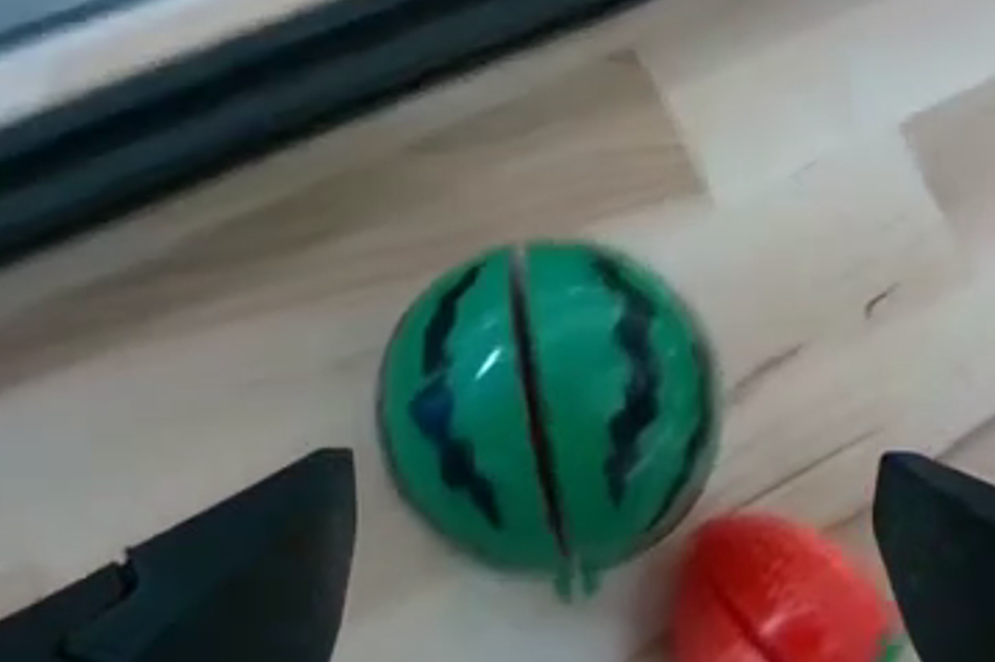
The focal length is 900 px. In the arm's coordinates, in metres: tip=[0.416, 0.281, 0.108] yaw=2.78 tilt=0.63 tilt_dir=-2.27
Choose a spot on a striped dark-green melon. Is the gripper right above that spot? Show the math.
Striped dark-green melon: pixel (551, 404)
Spot straight below the gripper: (555, 502)
Error right in the picture ≈ -0.001 m
Error up in the picture ≈ 0.015 m
Picture right, in the arm's axes = (cos(yaw), sin(yaw)) = (cos(2.78), sin(2.78)) = (-0.935, 0.354)
Picture up, in the arm's axes = (-sin(yaw), cos(yaw)) = (-0.354, -0.935)
Move = error right * picture right + error up * picture up = -0.001 * (-0.935, 0.354) + 0.015 * (-0.354, -0.935) = (-0.004, -0.014) m
Target = tip + move = (0.416, 0.281) + (-0.004, -0.014) = (0.412, 0.267) m
Distance to move = sqrt((-0.004)^2 + (-0.014)^2) = 0.015 m
Lined up (within 0.02 m)? 0.015 < 0.02, so yes
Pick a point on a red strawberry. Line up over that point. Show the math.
Red strawberry: pixel (779, 638)
Spot straight below the gripper: (555, 502)
Error right in the picture ≈ 0.047 m
Error up in the picture ≈ -0.024 m
Picture right, in the arm's axes = (cos(yaw), sin(yaw)) = (cos(2.78), sin(2.78)) = (-0.935, 0.354)
Picture up, in the arm's axes = (-sin(yaw), cos(yaw)) = (-0.354, -0.935)
Move = error right * picture right + error up * picture up = 0.047 * (-0.935, 0.354) + (-0.024) * (-0.354, -0.935) = (-0.035, 0.039) m
Target = tip + move = (0.416, 0.281) + (-0.035, 0.039) = (0.381, 0.320) m
Distance to move = sqrt((-0.035)^2 + 0.039^2) = 0.052 m
Lined up before the move (within 0.02 m)? 0.052 >= 0.02, so no
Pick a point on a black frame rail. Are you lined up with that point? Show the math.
Black frame rail: pixel (337, 73)
Spot straight below the gripper: (555, 502)
Error right in the picture ≈ -0.037 m
Error up in the picture ≈ 0.087 m
Picture right, in the arm's axes = (cos(yaw), sin(yaw)) = (cos(2.78), sin(2.78)) = (-0.935, 0.354)
Picture up, in the arm's axes = (-sin(yaw), cos(yaw)) = (-0.354, -0.935)
Move = error right * picture right + error up * picture up = -0.037 * (-0.935, 0.354) + 0.087 * (-0.354, -0.935) = (0.004, -0.094) m
Target = tip + move = (0.416, 0.281) + (0.004, -0.094) = (0.420, 0.187) m
Distance to move = sqrt(0.004^2 + (-0.094)^2) = 0.094 m
Lined up (within 0.02 m)? 0.094 >= 0.02, so no
